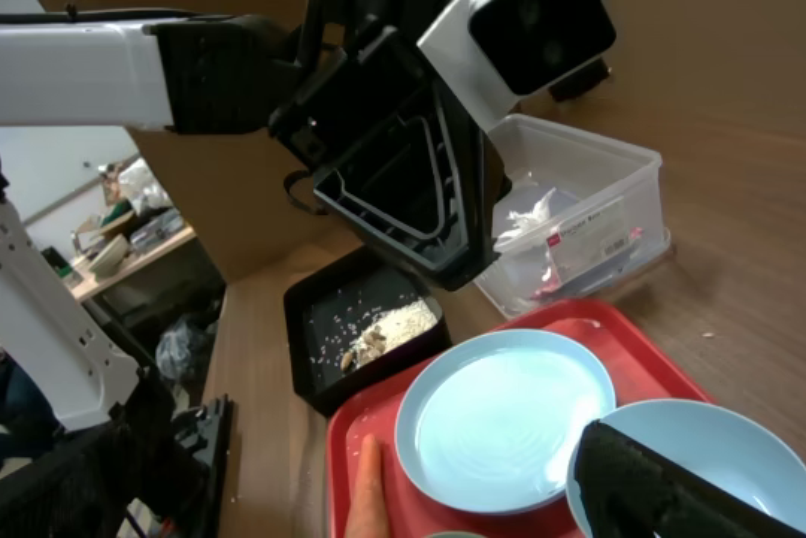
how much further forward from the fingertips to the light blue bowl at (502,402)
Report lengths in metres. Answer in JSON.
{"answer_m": 0.274}
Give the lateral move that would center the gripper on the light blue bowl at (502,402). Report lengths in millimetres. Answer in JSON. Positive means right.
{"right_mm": 129}
